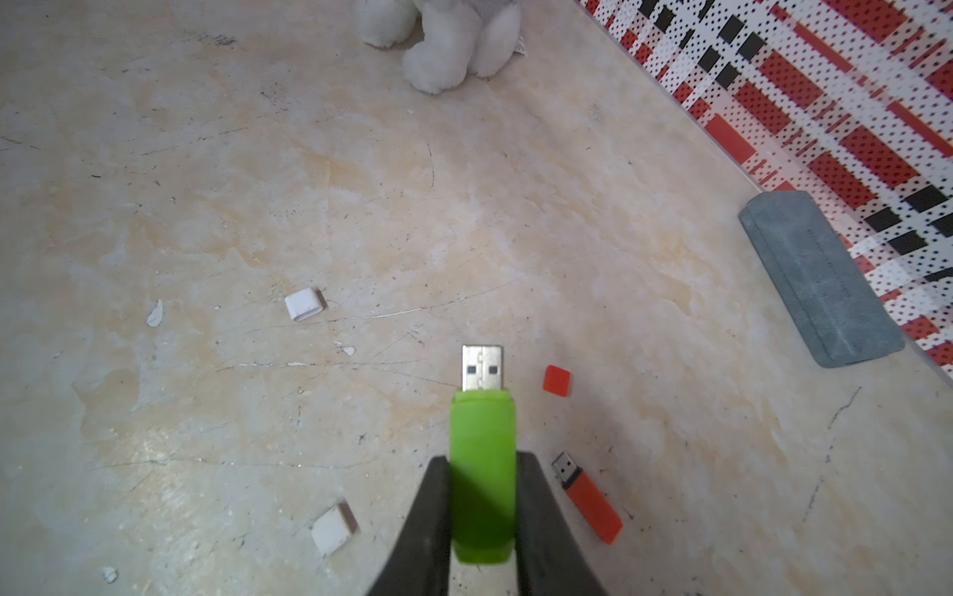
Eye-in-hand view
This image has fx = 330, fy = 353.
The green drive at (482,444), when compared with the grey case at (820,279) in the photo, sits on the left.
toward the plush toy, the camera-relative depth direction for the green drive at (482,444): farther
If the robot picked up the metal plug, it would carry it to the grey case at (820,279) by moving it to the right in the frame.
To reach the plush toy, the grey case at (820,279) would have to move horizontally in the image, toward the left.
